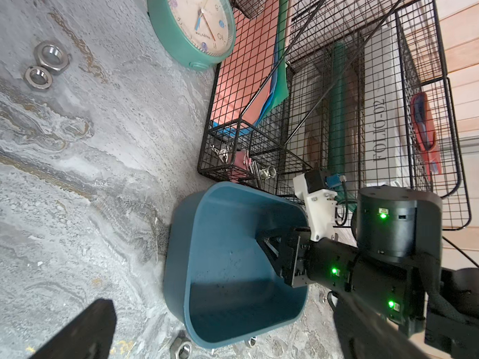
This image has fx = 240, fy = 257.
**Question:** are my fingertips left of the small silver nut at <50, 55>?
**Answer:** no

**Question:** In which direction, left or right, would the shiny nut at <36, 75> need to slide to be horizontally centred in this wrist-camera image?
**Answer:** right

**Question:** If the gripper were moved 4 inches forward, would its fingertips pass beyond the small silver nut at <50, 55>?
**Answer:** no

